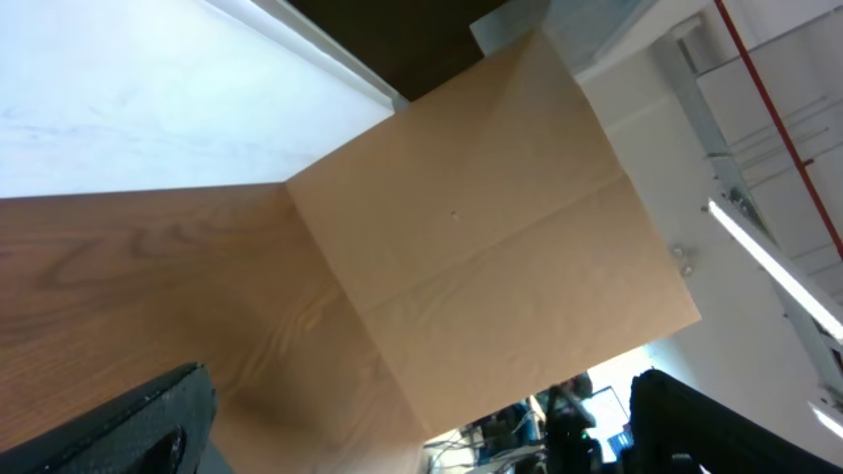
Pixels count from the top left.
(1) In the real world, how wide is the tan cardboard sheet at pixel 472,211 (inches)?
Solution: 29.6 inches
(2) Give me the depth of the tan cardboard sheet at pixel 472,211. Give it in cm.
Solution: 107.5 centimeters
